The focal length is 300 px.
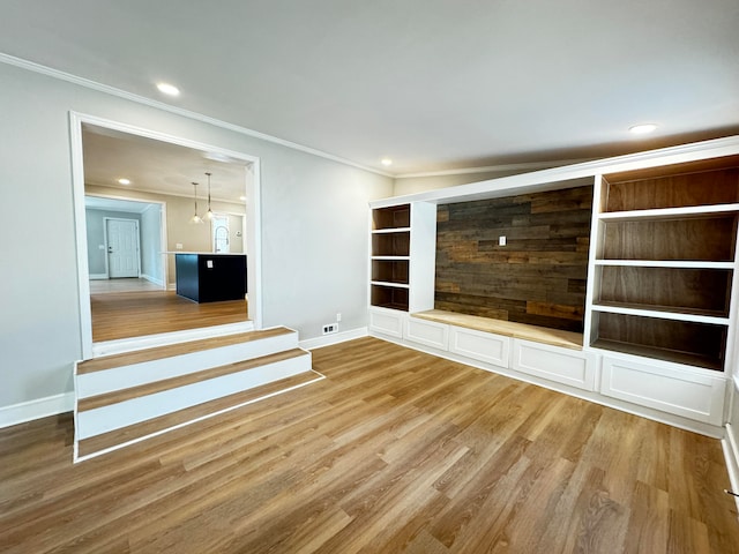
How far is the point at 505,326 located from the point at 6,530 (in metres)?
4.07

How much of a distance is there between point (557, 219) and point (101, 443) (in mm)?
4587

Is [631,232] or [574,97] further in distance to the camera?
[631,232]

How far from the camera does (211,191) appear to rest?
7008 mm

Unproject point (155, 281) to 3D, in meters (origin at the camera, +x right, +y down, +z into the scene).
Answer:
(-6.55, 0.12, 9.27)

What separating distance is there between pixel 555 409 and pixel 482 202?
2587 mm

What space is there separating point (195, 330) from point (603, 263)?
4079 millimetres

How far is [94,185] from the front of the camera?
6406 millimetres

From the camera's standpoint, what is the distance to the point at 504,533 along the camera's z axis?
4.84 feet

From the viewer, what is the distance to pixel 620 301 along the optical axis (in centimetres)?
304

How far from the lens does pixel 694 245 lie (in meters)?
2.67

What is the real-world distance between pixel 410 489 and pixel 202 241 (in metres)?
8.24

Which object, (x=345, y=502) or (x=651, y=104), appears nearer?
(x=345, y=502)

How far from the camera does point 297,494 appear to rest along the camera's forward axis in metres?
1.69

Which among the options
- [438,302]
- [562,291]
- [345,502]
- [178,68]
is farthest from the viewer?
[438,302]

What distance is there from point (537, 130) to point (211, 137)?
10.6 feet

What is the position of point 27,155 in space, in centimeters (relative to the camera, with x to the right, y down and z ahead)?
(-256, -91, 226)

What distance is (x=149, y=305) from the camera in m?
5.07

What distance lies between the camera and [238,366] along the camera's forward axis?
3.00 m

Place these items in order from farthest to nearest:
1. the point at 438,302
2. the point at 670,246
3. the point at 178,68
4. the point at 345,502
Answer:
the point at 438,302 → the point at 670,246 → the point at 178,68 → the point at 345,502

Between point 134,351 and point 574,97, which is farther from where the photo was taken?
point 134,351

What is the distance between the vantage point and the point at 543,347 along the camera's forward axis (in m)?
3.08

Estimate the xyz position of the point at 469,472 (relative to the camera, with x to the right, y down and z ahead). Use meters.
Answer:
(0.62, 1.22, 1.88)
